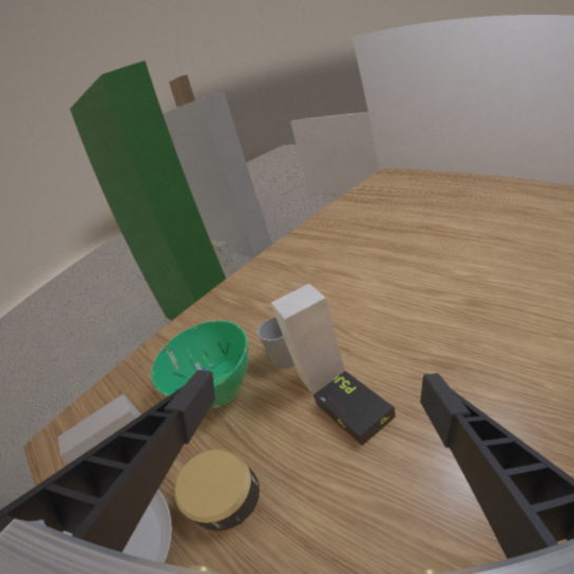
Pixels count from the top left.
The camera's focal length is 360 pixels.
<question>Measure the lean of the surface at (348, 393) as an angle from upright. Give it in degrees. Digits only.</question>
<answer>90</answer>
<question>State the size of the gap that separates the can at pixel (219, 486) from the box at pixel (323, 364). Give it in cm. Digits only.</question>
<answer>11.7</answer>
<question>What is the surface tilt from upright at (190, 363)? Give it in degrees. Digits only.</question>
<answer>31</answer>
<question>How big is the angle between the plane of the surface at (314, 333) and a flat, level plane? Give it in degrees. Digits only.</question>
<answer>90</answer>
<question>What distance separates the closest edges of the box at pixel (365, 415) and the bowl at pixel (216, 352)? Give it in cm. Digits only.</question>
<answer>8.8</answer>
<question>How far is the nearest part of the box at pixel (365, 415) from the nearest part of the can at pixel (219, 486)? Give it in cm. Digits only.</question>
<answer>10.5</answer>
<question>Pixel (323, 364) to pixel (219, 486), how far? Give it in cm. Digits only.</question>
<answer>17.9</answer>
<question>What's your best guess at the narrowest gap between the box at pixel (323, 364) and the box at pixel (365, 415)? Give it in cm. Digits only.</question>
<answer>1.0</answer>
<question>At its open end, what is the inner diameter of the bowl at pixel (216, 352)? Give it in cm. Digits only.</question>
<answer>13.1</answer>
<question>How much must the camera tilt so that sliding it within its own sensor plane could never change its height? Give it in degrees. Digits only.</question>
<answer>58</answer>
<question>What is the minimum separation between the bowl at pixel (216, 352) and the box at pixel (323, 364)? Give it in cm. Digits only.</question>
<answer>4.9</answer>
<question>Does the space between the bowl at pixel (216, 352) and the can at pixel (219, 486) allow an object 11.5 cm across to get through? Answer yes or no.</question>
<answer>no</answer>
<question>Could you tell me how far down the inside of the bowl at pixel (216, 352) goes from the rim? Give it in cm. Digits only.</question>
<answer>5.4</answer>
